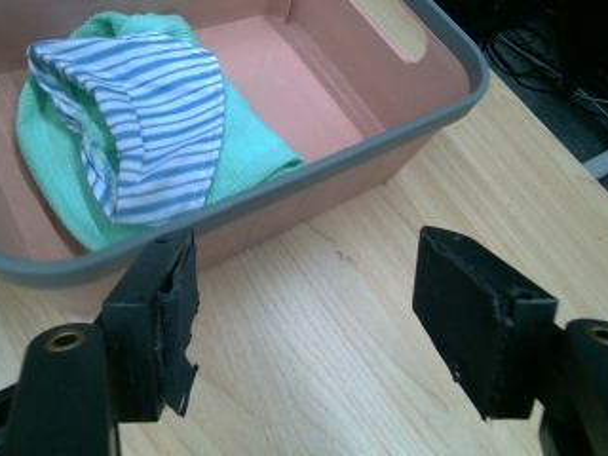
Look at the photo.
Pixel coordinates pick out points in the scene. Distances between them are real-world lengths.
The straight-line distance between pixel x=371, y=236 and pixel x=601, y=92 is 71 inches.
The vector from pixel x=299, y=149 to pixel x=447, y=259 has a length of 8 inches.
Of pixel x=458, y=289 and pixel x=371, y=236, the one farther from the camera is pixel x=371, y=236.
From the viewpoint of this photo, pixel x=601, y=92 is 64 inches away.
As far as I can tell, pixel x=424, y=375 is 10 inches from the camera.
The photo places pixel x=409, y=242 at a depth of 11 inches.
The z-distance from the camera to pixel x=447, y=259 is 3 inches.
